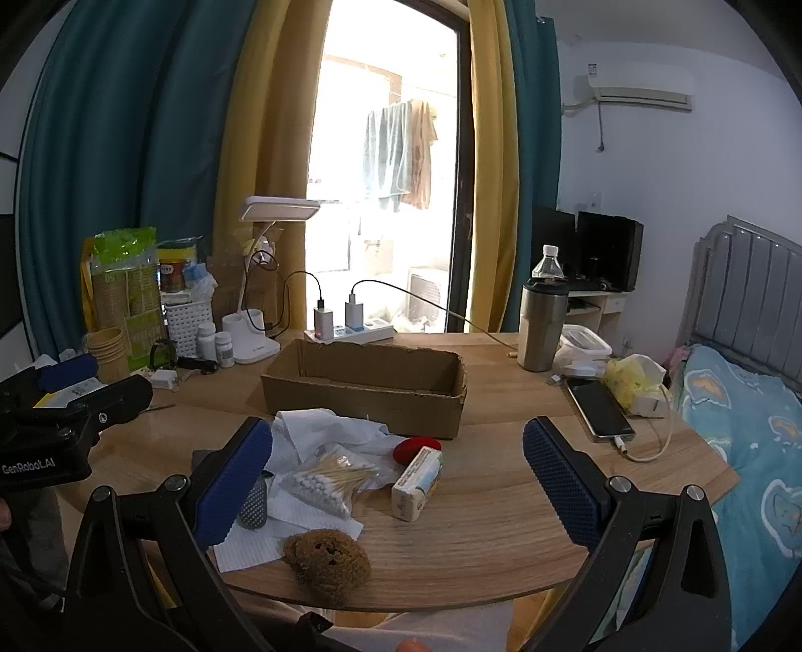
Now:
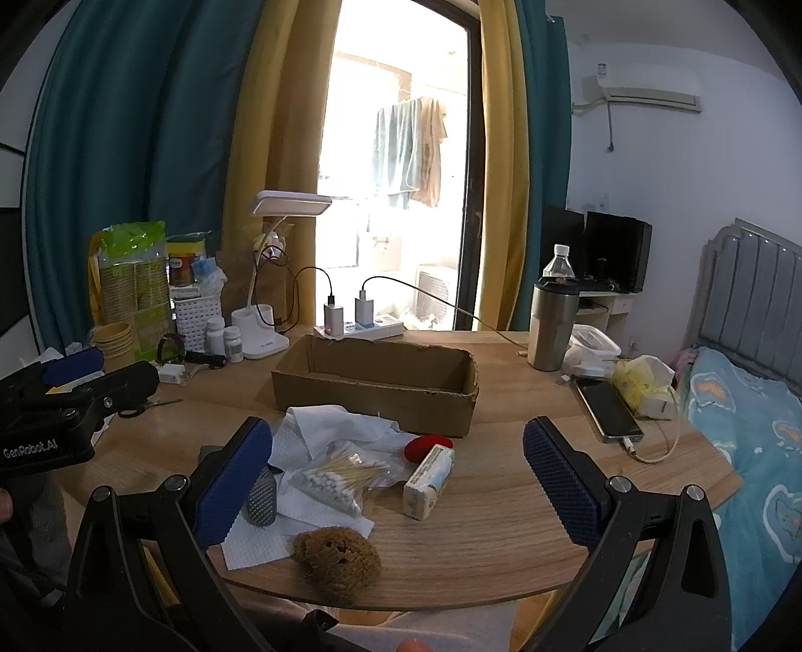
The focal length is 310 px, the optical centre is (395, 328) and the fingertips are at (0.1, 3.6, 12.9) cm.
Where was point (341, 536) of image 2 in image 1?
[330, 538]
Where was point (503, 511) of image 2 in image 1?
[494, 511]
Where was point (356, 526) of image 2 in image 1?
[345, 528]
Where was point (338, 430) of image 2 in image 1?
[327, 433]
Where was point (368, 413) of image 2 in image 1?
[357, 416]
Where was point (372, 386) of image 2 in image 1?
[361, 389]
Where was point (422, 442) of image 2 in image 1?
[411, 444]
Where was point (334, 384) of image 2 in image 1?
[323, 388]
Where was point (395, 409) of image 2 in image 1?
[384, 412]
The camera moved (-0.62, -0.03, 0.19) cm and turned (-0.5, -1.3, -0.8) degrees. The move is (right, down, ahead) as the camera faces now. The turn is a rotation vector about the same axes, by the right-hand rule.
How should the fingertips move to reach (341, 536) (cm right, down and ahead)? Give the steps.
Same point in image 1: (330, 538)
Lens distortion: too large to triangulate
Estimated depth ≈ 20.2 cm
Right of the camera ≈ -4.3 cm
Down from the camera ≈ 16.4 cm
From the fingertips = (right, down, depth) - fingertips = (-4.3, 16.4, 20.2) - (0.1, 3.6, 12.9) = (-4.4, 12.8, 7.3) cm
Would the fingertips close on that exact spot? no
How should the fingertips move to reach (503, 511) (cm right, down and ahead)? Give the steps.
Same point in image 1: (494, 511)
Lens distortion: too large to triangulate
Estimated depth ≈ 25.3 cm
Right of the camera ≈ 10.5 cm
Down from the camera ≈ 18.0 cm
From the fingertips = (right, down, depth) - fingertips = (10.5, 18.0, 25.3) - (0.1, 3.6, 12.9) = (10.4, 14.4, 12.4) cm
Would the fingertips close on that exact spot? no
